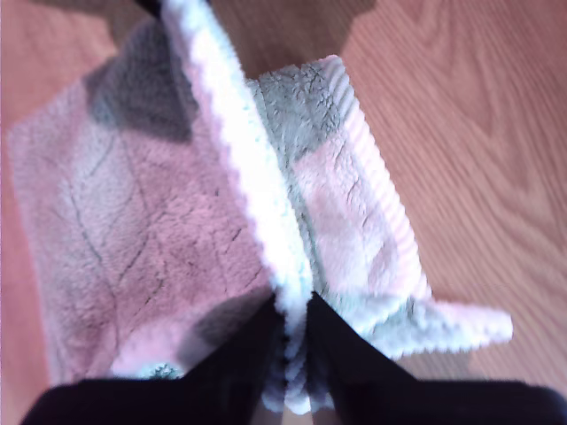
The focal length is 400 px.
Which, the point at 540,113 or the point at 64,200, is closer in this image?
the point at 64,200

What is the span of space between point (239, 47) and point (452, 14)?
0.396 ft

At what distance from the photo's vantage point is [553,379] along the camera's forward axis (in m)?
0.196

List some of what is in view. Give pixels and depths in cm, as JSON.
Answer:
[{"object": "towel", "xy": [134, 204], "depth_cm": 15.6}]

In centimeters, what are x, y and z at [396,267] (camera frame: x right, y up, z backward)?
(4.8, -2.4, -18.1)

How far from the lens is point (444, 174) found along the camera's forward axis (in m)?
0.206

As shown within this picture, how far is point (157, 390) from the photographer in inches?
2.18

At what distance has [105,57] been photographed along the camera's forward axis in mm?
193

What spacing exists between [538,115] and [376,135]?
0.095 m

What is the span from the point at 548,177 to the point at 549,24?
9.4 cm

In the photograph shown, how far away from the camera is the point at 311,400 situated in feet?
0.355

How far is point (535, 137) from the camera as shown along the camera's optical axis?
21.8 cm

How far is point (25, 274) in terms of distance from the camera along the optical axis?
17.2 centimetres

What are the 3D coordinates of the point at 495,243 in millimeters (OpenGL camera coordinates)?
(104, -15, -203)

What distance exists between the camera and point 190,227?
15.3 cm

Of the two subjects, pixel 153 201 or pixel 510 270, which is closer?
pixel 153 201

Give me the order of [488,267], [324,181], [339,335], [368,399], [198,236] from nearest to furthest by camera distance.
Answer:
[368,399], [339,335], [198,236], [324,181], [488,267]

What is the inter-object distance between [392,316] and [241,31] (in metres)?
0.157
